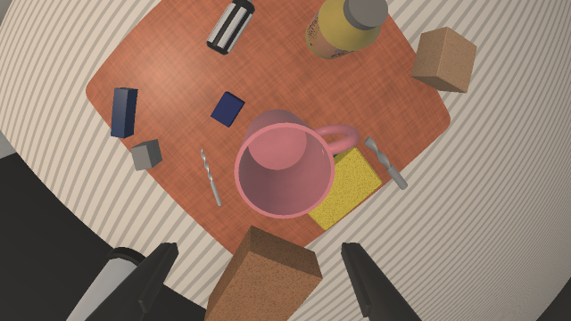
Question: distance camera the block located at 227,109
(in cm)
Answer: approx. 25.3 centimeters

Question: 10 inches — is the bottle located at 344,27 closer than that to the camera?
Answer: yes

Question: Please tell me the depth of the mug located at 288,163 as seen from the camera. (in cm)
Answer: approx. 29.7 centimeters

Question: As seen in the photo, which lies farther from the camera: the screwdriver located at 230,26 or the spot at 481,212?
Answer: the spot at 481,212

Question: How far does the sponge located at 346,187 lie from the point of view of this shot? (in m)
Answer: approx. 0.285 meters

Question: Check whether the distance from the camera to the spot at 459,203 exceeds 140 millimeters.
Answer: yes

